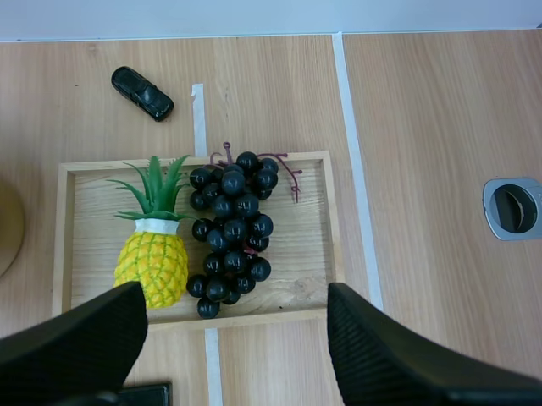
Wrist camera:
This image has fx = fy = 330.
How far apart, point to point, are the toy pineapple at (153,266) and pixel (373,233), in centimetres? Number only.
21.7
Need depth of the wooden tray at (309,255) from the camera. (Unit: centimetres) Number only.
32.5
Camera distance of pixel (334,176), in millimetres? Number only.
351
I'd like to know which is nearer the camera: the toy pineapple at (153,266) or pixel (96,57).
toy pineapple at (153,266)
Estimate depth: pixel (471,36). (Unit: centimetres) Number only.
39.6
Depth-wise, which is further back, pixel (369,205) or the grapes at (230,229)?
pixel (369,205)
